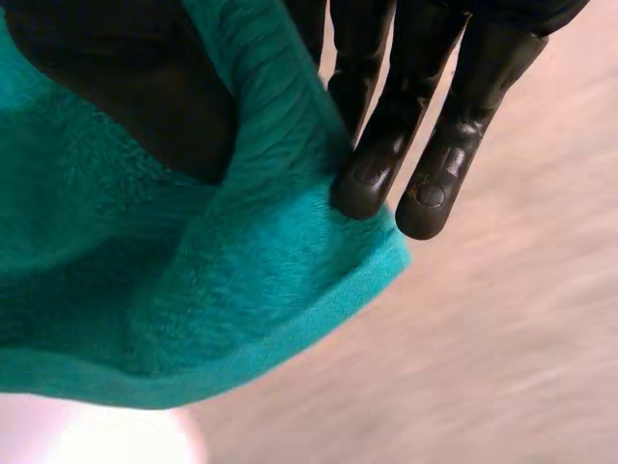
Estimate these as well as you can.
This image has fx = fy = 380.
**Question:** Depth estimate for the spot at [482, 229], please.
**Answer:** 0.542 meters

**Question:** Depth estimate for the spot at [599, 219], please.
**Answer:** 0.524 meters

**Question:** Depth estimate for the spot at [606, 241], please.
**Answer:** 0.527 meters

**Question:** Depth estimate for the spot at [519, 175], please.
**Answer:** 0.527 meters

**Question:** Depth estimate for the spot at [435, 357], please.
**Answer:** 0.574 meters

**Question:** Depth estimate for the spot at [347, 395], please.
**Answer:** 0.598 meters

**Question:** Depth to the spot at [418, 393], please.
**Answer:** 0.584 meters

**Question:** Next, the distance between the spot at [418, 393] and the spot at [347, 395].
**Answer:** 0.110 meters

